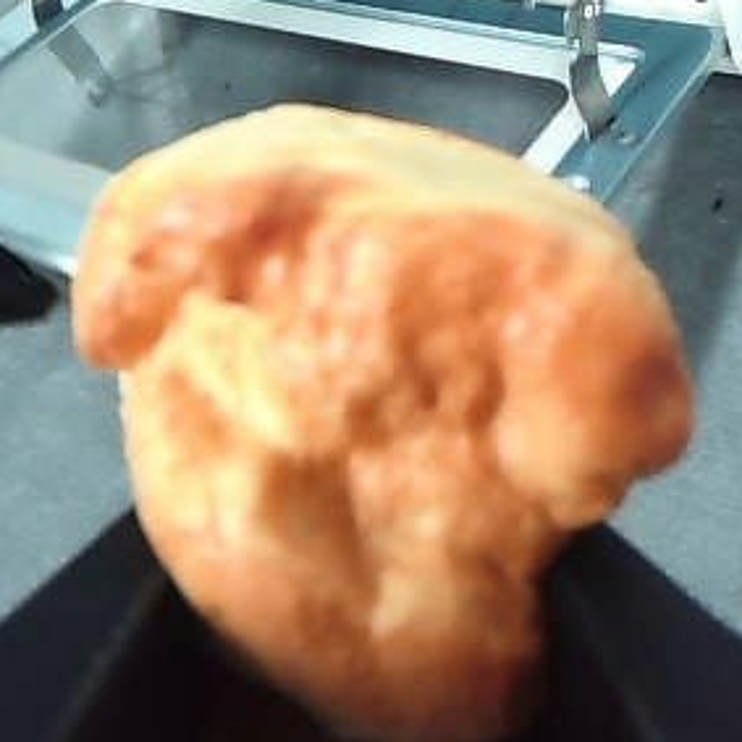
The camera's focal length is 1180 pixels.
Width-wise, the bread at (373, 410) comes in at 4.3 centimetres.
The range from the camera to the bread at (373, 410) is 8.4 centimetres.
